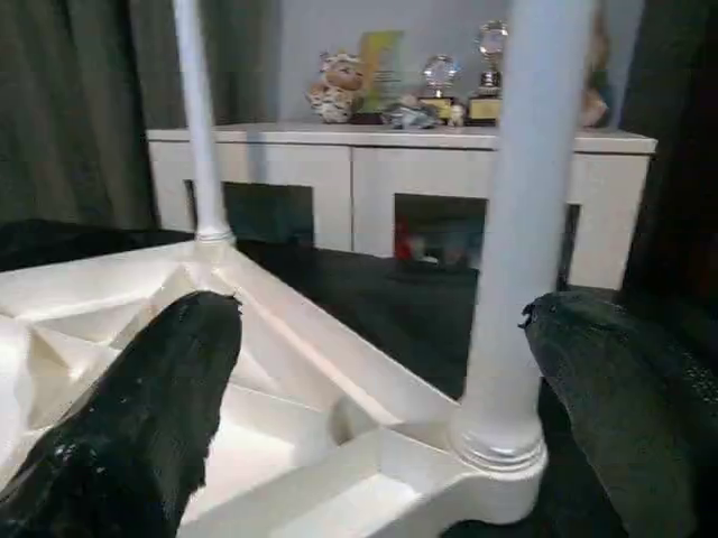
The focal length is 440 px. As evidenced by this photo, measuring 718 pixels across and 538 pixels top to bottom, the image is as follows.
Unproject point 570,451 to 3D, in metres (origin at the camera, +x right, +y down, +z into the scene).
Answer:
(0.116, 0.097, 0.243)

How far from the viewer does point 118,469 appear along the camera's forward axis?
56mm

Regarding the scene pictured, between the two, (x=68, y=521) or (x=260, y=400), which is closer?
(x=68, y=521)

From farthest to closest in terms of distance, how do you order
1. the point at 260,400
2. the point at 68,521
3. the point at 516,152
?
the point at 260,400
the point at 516,152
the point at 68,521

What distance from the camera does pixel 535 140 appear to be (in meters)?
0.19

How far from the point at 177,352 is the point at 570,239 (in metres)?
0.51

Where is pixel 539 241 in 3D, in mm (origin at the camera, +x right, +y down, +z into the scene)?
(81, -16, 200)

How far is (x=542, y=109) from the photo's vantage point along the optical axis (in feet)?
0.62

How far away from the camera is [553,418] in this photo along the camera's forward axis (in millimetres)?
269

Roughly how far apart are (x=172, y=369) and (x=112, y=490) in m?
0.02

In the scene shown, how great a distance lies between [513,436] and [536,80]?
16.5cm

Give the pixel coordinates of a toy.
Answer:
(336, 99)

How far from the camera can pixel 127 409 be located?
62 millimetres

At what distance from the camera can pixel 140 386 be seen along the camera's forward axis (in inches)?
2.59

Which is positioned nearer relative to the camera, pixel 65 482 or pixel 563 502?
pixel 65 482

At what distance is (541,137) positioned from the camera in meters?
0.19

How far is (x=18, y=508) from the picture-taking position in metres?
0.05

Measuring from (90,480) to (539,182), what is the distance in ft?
0.63
